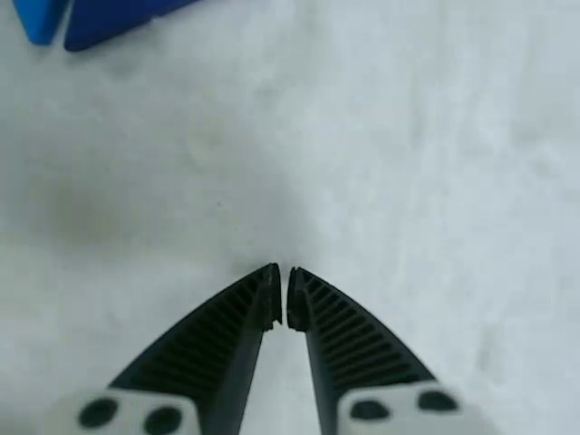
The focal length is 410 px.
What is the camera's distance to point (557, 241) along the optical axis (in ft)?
0.406

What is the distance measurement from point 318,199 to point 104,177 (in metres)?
0.061

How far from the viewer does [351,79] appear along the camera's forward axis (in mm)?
106

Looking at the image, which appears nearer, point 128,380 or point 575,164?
point 128,380

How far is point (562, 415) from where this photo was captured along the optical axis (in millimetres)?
151

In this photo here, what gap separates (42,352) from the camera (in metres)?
0.140

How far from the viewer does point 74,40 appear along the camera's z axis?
3.92 inches

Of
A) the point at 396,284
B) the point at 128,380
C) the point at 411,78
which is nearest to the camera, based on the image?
the point at 128,380

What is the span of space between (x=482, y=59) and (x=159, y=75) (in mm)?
83

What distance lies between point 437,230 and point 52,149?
0.367 feet

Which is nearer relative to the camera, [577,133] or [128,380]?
[128,380]

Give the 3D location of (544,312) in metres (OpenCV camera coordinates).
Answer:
(0.084, 0.033, 0.133)

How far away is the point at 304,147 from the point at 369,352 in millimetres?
55

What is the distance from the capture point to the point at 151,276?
129 mm

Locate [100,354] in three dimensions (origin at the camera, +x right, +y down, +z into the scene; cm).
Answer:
(-6.2, 4.9, 14.0)

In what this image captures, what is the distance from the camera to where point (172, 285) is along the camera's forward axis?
5.10 inches

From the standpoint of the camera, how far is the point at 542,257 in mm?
126

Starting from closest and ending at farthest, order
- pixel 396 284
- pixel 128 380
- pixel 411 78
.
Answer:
pixel 128 380 → pixel 411 78 → pixel 396 284

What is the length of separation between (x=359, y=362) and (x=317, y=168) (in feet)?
0.171

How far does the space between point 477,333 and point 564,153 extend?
62 millimetres

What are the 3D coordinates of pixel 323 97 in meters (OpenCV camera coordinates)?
(0.010, -0.030, 0.108)

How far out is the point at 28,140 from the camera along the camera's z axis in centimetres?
11.3

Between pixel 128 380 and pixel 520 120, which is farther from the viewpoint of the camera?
pixel 520 120
